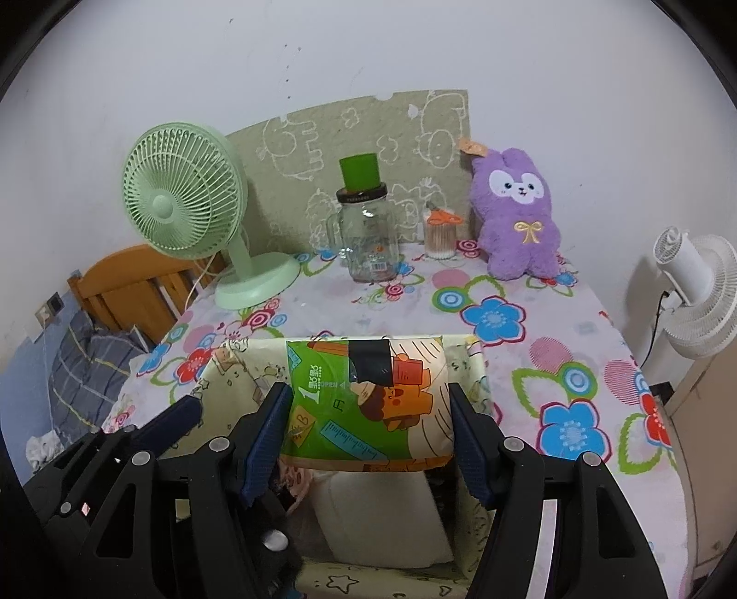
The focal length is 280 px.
What's the camera depth reading for the surface at [478, 490] (meters)? Round it. Return JSON.
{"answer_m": 0.07}
How far from the camera would you say the surface at [568, 405] is (meters)? Round it. Return JSON.
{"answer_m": 0.21}
Which has more distance from the camera: the surface at [335, 208] or the surface at [387, 429]? Return JSON.
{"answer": "surface at [335, 208]"}
Which is closer: the surface at [338, 311], the surface at [315, 241]? Return JSON.
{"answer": "surface at [338, 311]"}
How far does the camera sit from the surface at [532, 102] (meters)? Round it. Return JSON.
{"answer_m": 0.32}
How long would a straight line from the surface at [478, 490] to the surface at [338, 311] be (meters)? Round it. Return JSON.
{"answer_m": 0.33}
How far apart, point to point, are the surface at [315, 241] and the surface at [335, 208] (meters)? Round it. Return JSON.
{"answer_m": 0.08}
